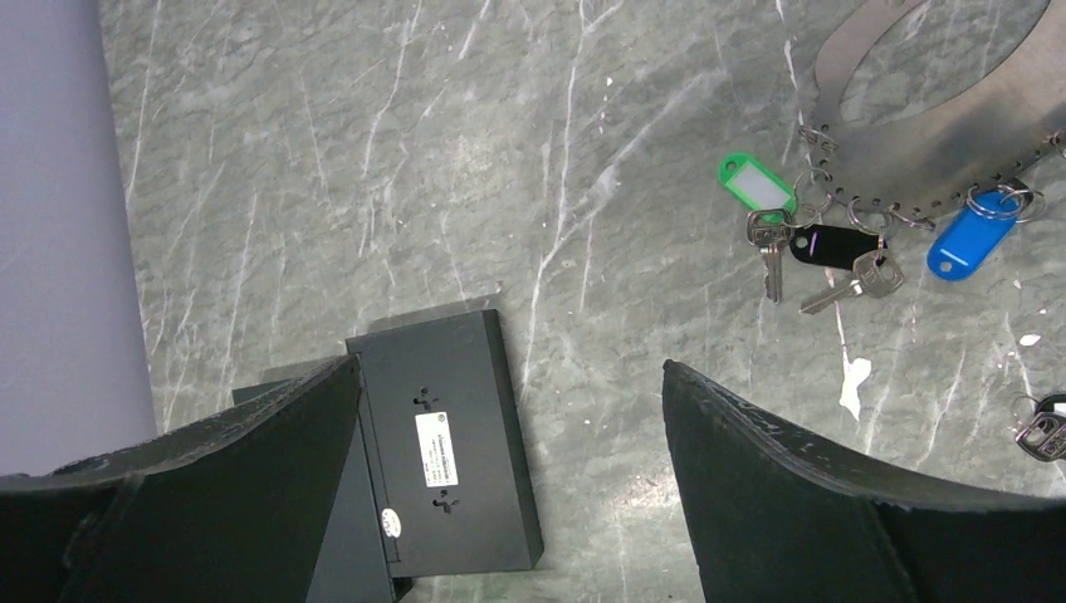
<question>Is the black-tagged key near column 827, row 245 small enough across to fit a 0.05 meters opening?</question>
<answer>yes</answer>
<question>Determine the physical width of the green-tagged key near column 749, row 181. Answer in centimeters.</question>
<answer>The green-tagged key near column 749, row 181: about 2.3 centimeters.</answer>
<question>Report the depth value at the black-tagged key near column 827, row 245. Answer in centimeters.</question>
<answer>That's 29.6 centimeters.</answer>
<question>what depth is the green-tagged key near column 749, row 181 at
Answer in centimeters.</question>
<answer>Maybe 30.9 centimeters.</answer>
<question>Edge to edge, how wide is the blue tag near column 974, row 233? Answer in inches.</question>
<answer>0.9 inches</answer>
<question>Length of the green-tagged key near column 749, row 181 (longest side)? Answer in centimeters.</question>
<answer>Probably 4.3 centimeters.</answer>
